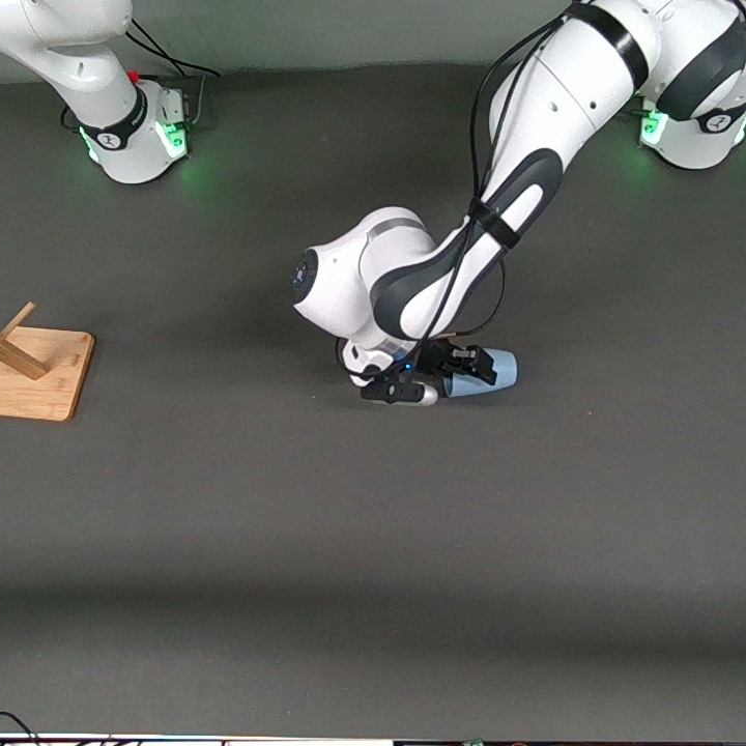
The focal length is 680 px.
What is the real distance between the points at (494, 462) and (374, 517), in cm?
20.5
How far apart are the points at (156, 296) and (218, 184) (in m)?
0.246
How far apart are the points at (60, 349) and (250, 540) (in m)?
0.465
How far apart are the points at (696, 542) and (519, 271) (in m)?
0.513
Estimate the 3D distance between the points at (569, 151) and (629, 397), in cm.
50.3
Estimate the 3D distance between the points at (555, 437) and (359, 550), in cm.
35.3
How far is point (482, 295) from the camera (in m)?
1.159
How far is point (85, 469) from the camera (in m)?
1.072
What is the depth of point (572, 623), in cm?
96.9
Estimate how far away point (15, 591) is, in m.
1.012
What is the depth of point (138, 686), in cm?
96.2
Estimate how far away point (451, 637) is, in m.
0.971
